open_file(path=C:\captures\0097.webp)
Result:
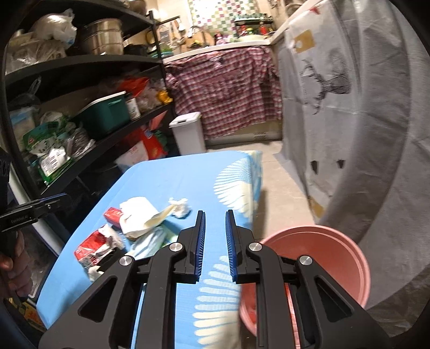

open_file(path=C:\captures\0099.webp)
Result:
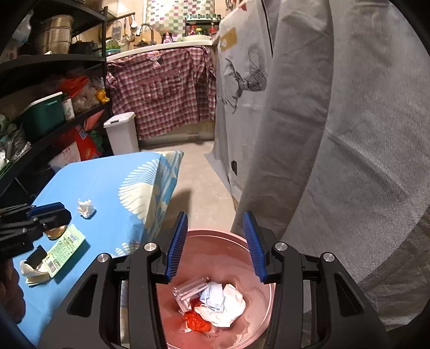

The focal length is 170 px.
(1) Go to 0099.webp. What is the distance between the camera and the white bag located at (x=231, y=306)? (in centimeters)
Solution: The white bag located at (x=231, y=306) sits about 30.9cm away.
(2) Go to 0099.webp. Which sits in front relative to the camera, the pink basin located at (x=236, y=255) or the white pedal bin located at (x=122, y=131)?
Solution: Pretty sure it's the pink basin.
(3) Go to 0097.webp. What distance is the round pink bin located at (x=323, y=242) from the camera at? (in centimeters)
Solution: Roughly 27.8cm.
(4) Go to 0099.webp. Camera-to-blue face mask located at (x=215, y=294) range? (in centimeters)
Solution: Depth: 35.4cm.
